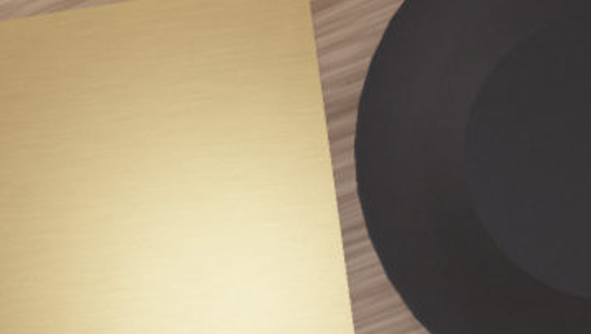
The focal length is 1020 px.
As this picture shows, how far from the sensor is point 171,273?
389mm

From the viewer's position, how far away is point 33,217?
0.391 m

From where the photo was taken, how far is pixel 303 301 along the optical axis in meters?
0.387

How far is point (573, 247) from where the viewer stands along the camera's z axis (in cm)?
38.3

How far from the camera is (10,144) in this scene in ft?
1.291
